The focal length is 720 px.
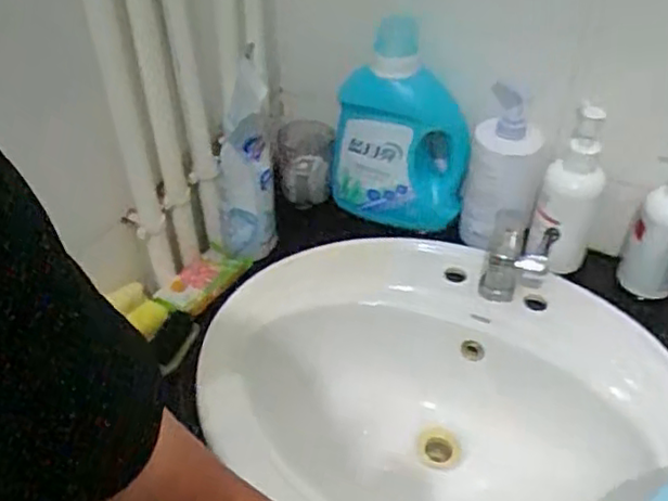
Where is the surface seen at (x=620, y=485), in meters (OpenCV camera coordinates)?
(0.304, 0.249, 0.760)

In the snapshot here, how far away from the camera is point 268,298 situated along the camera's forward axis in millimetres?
859

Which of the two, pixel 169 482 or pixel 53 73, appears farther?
pixel 53 73

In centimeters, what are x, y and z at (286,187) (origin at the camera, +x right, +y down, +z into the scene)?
(-6.7, -9.0, 101.7)

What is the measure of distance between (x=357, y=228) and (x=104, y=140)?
38.0 cm

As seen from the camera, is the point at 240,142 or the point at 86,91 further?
the point at 240,142

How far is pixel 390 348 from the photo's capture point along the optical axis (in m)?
0.881

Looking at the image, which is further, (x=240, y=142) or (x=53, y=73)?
(x=240, y=142)

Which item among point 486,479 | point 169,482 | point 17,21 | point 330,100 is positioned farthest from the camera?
point 330,100

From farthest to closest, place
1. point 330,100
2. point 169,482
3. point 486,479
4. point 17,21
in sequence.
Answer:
point 330,100
point 486,479
point 17,21
point 169,482

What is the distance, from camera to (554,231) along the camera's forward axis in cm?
82.0

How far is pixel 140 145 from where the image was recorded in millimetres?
792

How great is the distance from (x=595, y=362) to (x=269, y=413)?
0.384m

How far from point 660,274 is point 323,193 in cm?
44.8

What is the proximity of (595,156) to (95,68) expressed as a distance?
1.847 feet

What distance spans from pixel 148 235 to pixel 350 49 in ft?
1.187

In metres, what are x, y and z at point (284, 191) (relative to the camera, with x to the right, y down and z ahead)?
(-0.070, -0.084, 1.017)

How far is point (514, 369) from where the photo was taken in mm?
836

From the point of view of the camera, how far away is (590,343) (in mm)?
828

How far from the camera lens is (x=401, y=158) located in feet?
3.021

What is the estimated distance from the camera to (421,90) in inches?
34.76

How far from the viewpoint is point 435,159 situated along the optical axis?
91.4cm

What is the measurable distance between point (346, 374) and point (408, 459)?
0.420 feet
